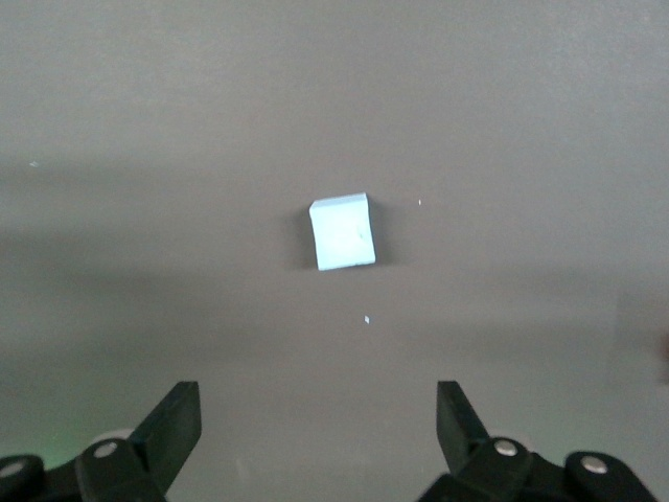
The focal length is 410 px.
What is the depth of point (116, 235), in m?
0.45
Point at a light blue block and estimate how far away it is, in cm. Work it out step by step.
Pixel: (340, 219)
Edge pixels: (315, 235), (370, 227)
Apparent size = √((370 - 315)² + (235 - 227)²) = 56 px
True size ≈ 5.7 cm
Depth = focal length · true size / apparent size = 410 · 5.7 / 56 = 41.7 cm
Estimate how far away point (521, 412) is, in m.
0.50
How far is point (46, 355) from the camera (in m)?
0.49
